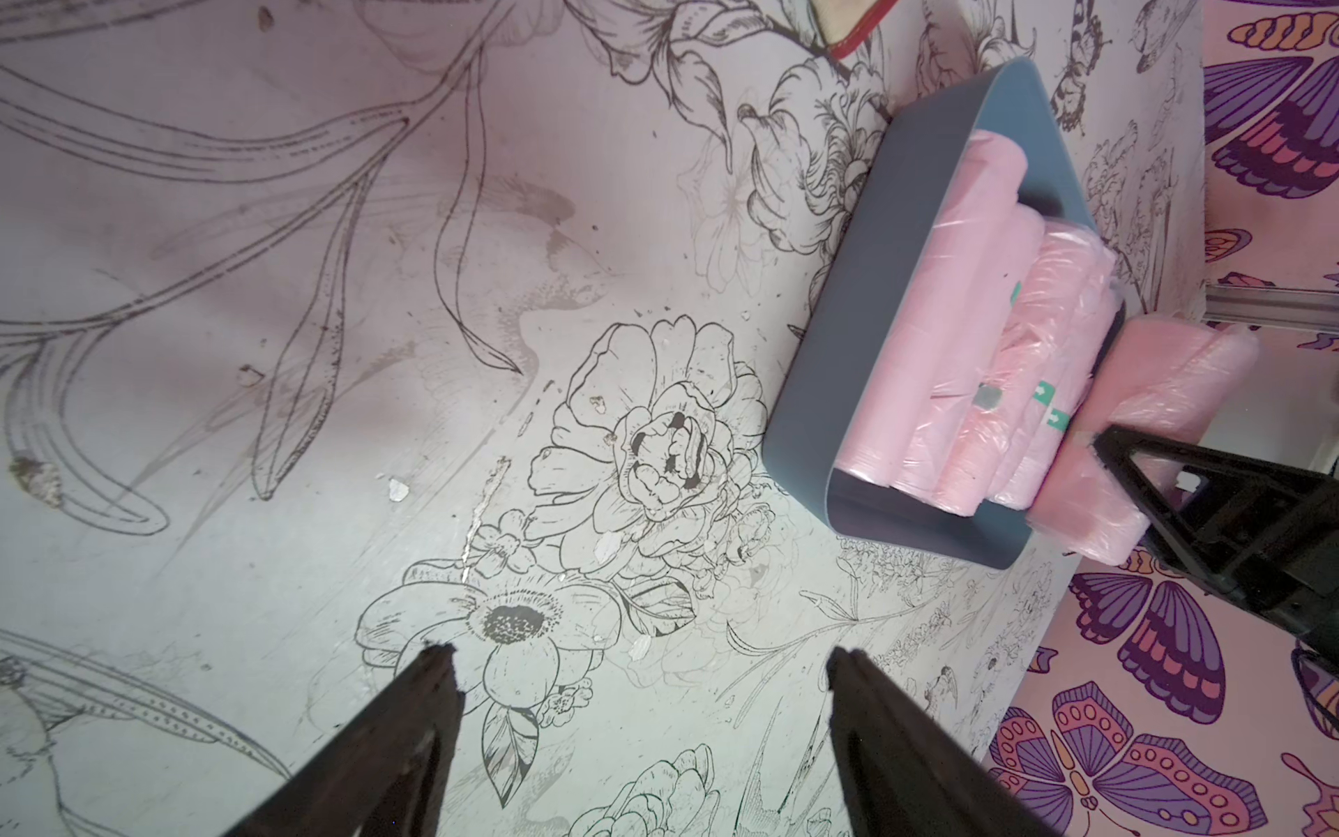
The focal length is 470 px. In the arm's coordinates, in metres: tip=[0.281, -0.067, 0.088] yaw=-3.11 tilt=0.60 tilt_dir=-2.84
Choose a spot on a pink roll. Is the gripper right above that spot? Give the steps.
Pink roll: pixel (983, 190)
Where the gripper would land: (520, 506)
Offset right in the picture ≈ 0.168 m
Offset up in the picture ≈ 0.095 m
Picture right, in the arm's axes = (cos(yaw), sin(yaw)) = (cos(-3.11), sin(-3.11)) = (-1.000, -0.032)
Picture up, in the arm's axes = (-sin(yaw), cos(yaw)) = (0.032, -1.000)
Move = offset right * picture right + offset up * picture up = 0.168 * (-1.000, -0.032) + 0.095 * (0.032, -1.000) = (-0.165, -0.100) m
Target = tip + move = (0.281, -0.067) + (-0.165, -0.100) = (0.116, -0.167) m
Length of the move = sqrt((-0.165)^2 + (-0.100)^2) = 0.193 m
Lined up (within 0.02 m)? 0.193 >= 0.02, so no
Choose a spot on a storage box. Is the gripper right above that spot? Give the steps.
Storage box: pixel (886, 242)
Where the gripper would land: (520, 506)
Offset right in the picture ≈ 0.148 m
Offset up in the picture ≈ 0.078 m
Picture right, in the arm's axes = (cos(yaw), sin(yaw)) = (cos(-3.11), sin(-3.11)) = (-1.000, -0.032)
Picture up, in the arm's axes = (-sin(yaw), cos(yaw)) = (0.032, -1.000)
Move = offset right * picture right + offset up * picture up = 0.148 * (-1.000, -0.032) + 0.078 * (0.032, -1.000) = (-0.146, -0.083) m
Target = tip + move = (0.281, -0.067) + (-0.146, -0.083) = (0.135, -0.150) m
Length of the move = sqrt((-0.146)^2 + (-0.083)^2) = 0.168 m
Lined up (within 0.02 m)? 0.168 >= 0.02, so no
